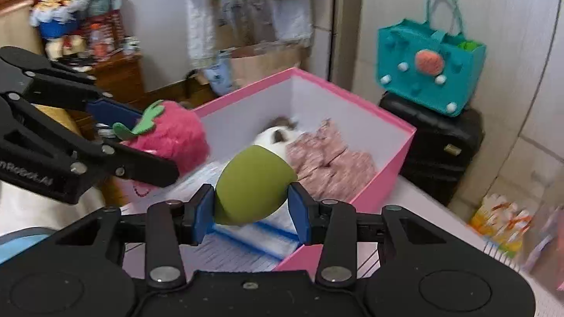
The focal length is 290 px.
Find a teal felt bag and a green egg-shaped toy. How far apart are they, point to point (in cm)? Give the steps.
Teal felt bag: at (433, 68), depth ≈ 65.6 cm
Green egg-shaped toy: at (251, 188), depth ≈ 13.6 cm
Gap across the image ≈ 52.5 cm
Depth gap = 65.6 − 13.6 = 52.0 cm
Distance = √(gap across the image² + depth gap²) = √(52.5² + 52.0²) = 73.9 cm
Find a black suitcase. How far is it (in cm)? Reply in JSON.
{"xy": [444, 147], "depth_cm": 70.5}
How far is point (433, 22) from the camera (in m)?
0.77
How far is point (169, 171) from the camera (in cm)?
16.2
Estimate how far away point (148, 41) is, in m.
1.53
